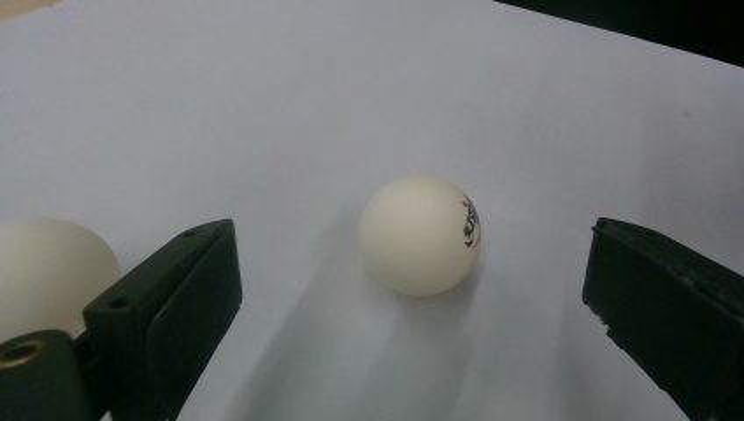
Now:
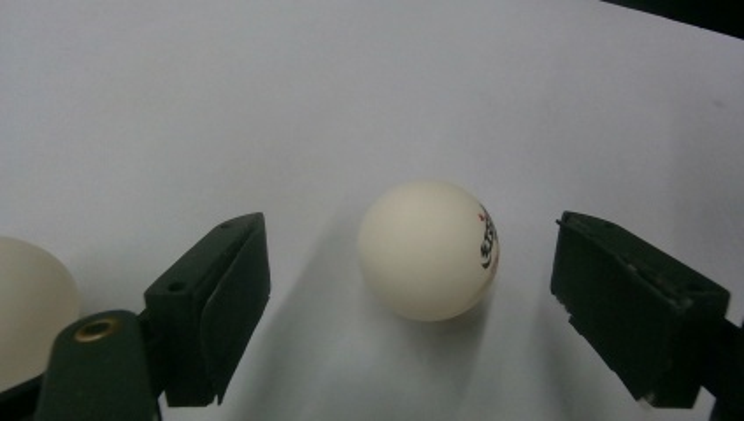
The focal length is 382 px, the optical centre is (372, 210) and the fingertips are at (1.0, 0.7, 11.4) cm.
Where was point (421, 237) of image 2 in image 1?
[413, 221]
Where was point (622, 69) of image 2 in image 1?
[599, 84]
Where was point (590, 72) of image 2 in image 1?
[571, 87]
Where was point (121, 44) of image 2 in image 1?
[143, 60]
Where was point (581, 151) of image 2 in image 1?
[563, 156]
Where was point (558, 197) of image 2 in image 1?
[542, 195]
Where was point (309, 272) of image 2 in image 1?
[317, 260]
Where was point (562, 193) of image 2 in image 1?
[545, 192]
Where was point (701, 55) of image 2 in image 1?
[670, 72]
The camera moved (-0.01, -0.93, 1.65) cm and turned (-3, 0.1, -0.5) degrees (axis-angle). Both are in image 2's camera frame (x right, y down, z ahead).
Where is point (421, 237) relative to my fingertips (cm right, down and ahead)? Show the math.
Match in image 1: (413, 221)
Lens distortion: small
Corrected for the turn = (413, 221) rotated by (3, -0.1, 0.5) degrees = (412, 201)
Shift in y = 201 - 237 = -36 px
Pixels from centre = 201 - 210 = -9 px
Depth = (focal length × move down - pixels from centre × move ahead) / shift = (382 × (-0.93) - (-9) × 1.65) / (-36) = (-355.26 - (-14.85)) / (-36) = -340.41 / (-36) = 9.5 cm
Right of the camera = (x - centre x) × depth / focal length = (421 - 372) × 9.5 / 382 = 1.2 cm
Down from the camera = (y - centre y) × depth / focal length = (237 - 210) × 9.5 / 382 = 0.7 cm
From the fingertips = (right, down, depth) - fingertips = (1.2, 0.7, 9.5) - (1.0, 0.7, 11.4) = (0.2, 0.0, -1.9) cm
Between the fingers? yes
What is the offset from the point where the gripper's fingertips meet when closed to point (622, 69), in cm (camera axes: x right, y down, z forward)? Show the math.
Match in image 1: (599, 84)
Lens distortion: small
Corrected for the turn = (599, 84) rotated by (3, -0.1, 0.5) degrees = (604, 64)
Shift in x = 604 - 622 = -18 px
Pixels from centre = 604 - 372 = 232 px
Depth = (focal length × move right - pixels from centre × move ahead) / shift = (382 × (-0.01) - 232 × 1.65) / (-18) = (-3.82 - 382.8) / (-18) = -386.62 / (-18) = 21.5 cm
Right of the camera ≈ 14.2 cm
Down from the camera ≈ -8.1 cm
From the fingertips = (right, down, depth) - fingertips = (14.2, -8.1, 21.5) - (1.0, 0.7, 11.4) = (13.2, -8.8, 10.1) cm
Between the fingers? no
